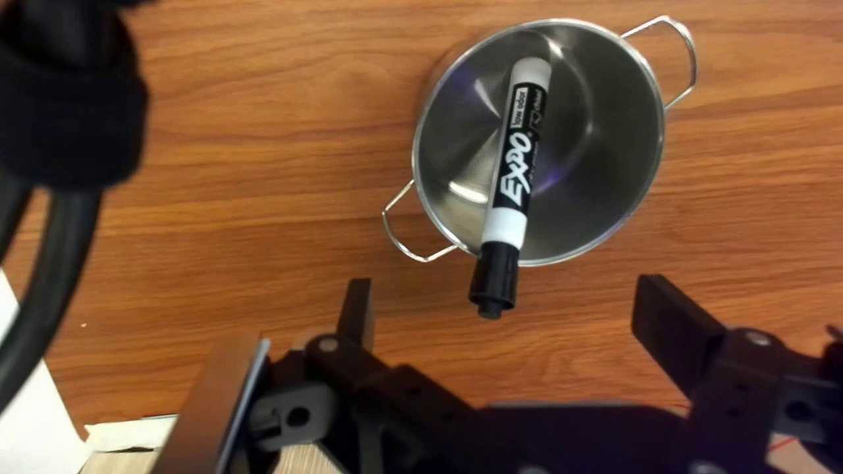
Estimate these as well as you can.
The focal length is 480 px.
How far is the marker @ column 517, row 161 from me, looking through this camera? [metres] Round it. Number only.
0.21
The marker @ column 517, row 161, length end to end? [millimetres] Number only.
118
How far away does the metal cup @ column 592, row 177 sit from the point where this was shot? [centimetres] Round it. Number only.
23
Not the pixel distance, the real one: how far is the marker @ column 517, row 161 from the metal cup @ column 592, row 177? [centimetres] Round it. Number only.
4
